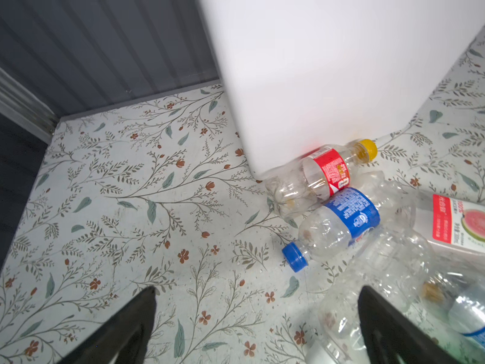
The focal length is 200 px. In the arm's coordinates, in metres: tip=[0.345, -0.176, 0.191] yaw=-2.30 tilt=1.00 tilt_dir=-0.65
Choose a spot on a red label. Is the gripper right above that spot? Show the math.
Red label: pixel (442, 203)
Going straight down, the gripper lands at: (273, 307)
Offset right in the picture ~ 0.199 m
Offset up in the picture ~ 0.092 m
Picture right, in the arm's axes = (cos(yaw), sin(yaw)) = (cos(-2.30), sin(-2.30)) = (-0.666, -0.746)
Picture up, in the arm's axes = (-sin(yaw), cos(yaw)) = (0.746, -0.666)
Move = offset right * picture right + offset up * picture up = 0.199 * (-0.666, -0.746) + 0.092 * (0.746, -0.666) = (-0.064, -0.210) m
Goal = tip + move = (0.345, -0.176) + (-0.064, -0.210) = (0.281, -0.386) m
Length of the move = sqrt((-0.064)**2 + (-0.210)**2) = 0.220 m
Lined up (within 0.02 m)? 0.220 >= 0.02, so no
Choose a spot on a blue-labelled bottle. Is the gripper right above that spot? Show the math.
Blue-labelled bottle: pixel (369, 203)
Going straight down, the gripper lands at: (273, 307)
Offset right in the picture ~ 0.118 m
Offset up in the picture ~ 0.093 m
Picture right, in the arm's axes = (cos(yaw), sin(yaw)) = (cos(-2.30), sin(-2.30)) = (-0.666, -0.746)
Picture up, in the arm's axes = (-sin(yaw), cos(yaw)) = (0.746, -0.666)
Move = offset right * picture right + offset up * picture up = 0.118 * (-0.666, -0.746) + 0.093 * (0.746, -0.666) = (-0.009, -0.150) m
Goal = tip + move = (0.345, -0.176) + (-0.009, -0.150) = (0.336, -0.326) m
Length of the move = sqrt((-0.009)**2 + (-0.150)**2) = 0.150 m
Lined up (within 0.02 m)? 0.150 >= 0.02, so no
